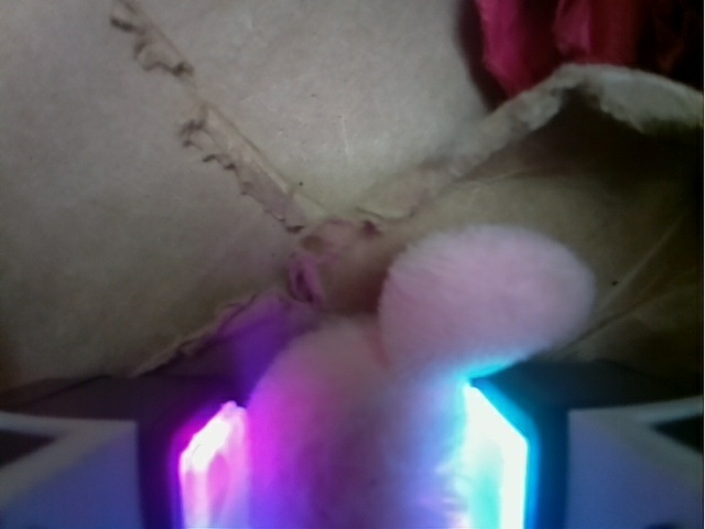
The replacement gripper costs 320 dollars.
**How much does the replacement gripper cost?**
320 dollars

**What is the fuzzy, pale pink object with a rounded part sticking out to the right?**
A plush toy

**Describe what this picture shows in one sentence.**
A fuzzy pink plush item sits between two glowing gripper jaws, in front of creased, torn brown paper or cardboard with something red in the top right corner.

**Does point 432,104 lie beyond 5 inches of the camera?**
no

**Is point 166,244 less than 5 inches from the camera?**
yes

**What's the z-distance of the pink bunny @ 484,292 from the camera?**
roughly 2.3 inches

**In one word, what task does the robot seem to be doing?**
Grasping

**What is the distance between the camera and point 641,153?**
roughly 2.4 inches

